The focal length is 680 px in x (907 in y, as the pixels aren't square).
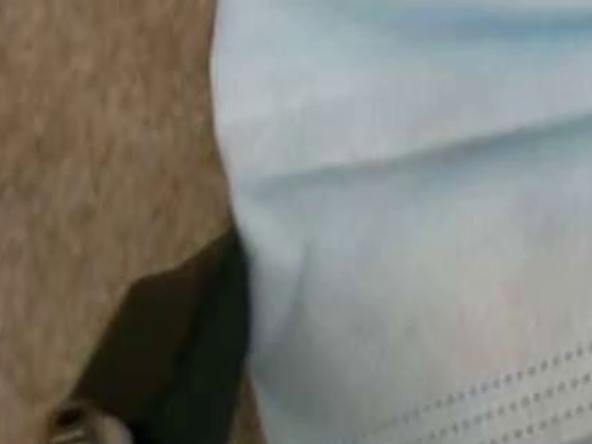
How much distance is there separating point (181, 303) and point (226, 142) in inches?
1.14

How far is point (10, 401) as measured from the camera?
14.3 cm

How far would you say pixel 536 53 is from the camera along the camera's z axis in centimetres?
10.5

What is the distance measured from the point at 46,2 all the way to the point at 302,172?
64 millimetres

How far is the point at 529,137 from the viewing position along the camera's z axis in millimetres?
103

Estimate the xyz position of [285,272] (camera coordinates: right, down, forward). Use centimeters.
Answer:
(-0.1, 0.6, 11.6)

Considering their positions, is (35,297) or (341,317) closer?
(341,317)

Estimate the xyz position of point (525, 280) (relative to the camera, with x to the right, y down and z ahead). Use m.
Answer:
(0.036, 0.007, 0.103)

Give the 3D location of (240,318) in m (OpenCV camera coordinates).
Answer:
(-0.009, 0.012, 0.113)

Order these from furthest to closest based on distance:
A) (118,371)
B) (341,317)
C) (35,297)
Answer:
(35,297)
(341,317)
(118,371)

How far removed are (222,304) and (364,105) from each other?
0.034m

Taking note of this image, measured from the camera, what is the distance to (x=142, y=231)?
0.140m

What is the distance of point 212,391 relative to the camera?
9.9cm

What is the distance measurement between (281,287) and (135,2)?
0.057 meters

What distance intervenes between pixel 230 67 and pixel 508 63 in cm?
4.7

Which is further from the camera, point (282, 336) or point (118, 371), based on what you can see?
point (282, 336)

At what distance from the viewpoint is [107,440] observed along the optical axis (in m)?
0.080

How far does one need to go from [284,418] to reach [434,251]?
34mm

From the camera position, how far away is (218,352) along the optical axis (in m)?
0.102

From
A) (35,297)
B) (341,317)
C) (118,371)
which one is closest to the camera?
(118,371)

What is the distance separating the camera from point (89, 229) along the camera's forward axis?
14.2 centimetres

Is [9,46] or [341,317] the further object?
[9,46]

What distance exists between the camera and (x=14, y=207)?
5.68 inches
